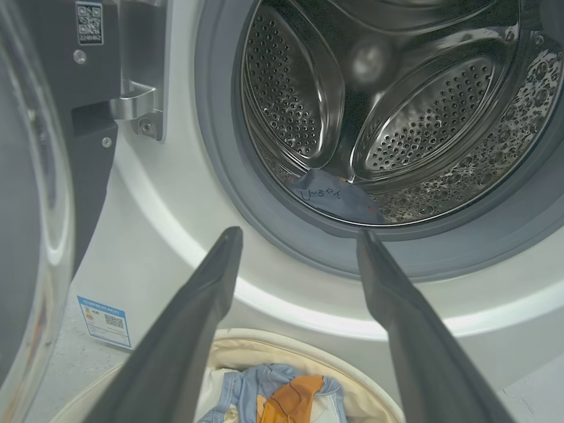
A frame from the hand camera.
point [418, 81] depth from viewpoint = 455 mm
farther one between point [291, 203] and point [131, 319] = point [131, 319]
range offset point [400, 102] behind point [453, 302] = 189 mm
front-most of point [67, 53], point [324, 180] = point [67, 53]
